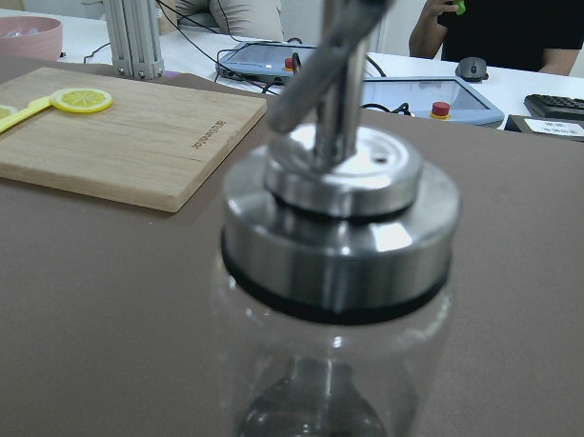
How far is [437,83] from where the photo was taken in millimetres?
898

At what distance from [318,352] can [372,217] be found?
2.9 centimetres

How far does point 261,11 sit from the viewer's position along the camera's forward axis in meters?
1.429

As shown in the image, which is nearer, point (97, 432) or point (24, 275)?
point (97, 432)

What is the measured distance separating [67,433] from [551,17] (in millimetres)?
1479

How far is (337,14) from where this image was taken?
7.5cm

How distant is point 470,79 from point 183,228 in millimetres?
892

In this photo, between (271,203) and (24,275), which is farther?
(24,275)

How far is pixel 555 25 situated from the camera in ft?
4.053

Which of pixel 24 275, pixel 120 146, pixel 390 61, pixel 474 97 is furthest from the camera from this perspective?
pixel 390 61

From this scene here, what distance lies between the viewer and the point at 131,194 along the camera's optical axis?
14.49 inches

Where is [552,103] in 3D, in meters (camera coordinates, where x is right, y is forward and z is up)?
(0.493, 0.836, 0.219)

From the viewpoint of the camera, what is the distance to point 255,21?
4.627 ft

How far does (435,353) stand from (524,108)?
79.7cm

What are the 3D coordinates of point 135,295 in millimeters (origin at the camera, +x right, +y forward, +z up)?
(-102, 288, -51)

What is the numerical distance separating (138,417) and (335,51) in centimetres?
21.1

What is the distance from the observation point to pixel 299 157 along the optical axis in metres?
0.087

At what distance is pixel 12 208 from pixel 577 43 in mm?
1437

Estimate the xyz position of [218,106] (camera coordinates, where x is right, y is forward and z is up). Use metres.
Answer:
(-0.086, 0.517, 0.132)

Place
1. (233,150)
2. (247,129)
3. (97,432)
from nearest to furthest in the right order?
(97,432), (233,150), (247,129)

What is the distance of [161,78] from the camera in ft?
2.018

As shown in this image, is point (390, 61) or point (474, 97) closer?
point (474, 97)

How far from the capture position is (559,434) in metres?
0.223
